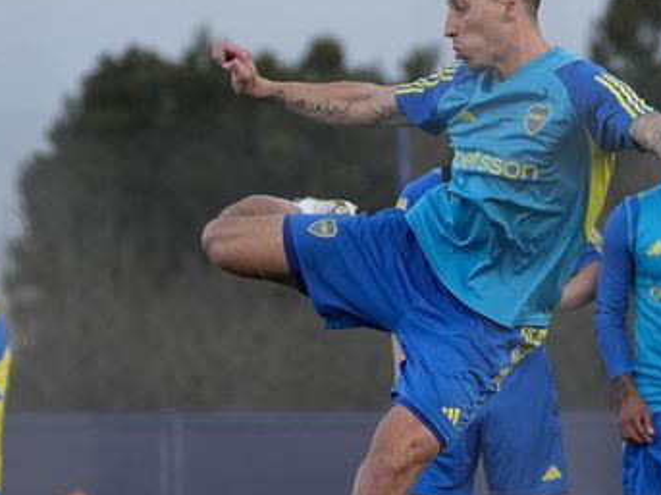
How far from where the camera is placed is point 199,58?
1937 inches

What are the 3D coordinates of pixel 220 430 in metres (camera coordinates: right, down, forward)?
(-0.66, 1.10, 25.70)

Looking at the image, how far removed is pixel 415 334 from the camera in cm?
1313

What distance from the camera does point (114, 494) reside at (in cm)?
2548

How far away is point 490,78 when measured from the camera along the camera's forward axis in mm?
13486

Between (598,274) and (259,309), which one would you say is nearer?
(598,274)

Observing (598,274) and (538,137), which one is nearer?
(538,137)

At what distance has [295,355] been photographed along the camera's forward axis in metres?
31.5

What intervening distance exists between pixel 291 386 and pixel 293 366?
0.26 m

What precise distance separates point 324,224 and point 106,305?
20.2m

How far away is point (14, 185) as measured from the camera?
30.8 m

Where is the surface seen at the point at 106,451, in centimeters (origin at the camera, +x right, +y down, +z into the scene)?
(-135, 123, 2567)

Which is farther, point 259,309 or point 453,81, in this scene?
point 259,309

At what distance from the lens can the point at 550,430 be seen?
16462mm

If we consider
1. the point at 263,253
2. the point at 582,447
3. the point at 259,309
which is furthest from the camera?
the point at 259,309

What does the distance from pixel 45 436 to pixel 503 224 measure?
13.1 m

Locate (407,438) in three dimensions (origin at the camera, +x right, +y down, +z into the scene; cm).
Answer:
(23, 56, 1253)

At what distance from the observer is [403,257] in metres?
13.3

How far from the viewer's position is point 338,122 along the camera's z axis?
14526 mm

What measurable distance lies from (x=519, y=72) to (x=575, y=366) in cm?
1544

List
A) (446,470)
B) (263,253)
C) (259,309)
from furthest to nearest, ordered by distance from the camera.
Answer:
(259,309)
(446,470)
(263,253)

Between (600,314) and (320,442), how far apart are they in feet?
29.0

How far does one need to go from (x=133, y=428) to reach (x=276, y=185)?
12.2 meters
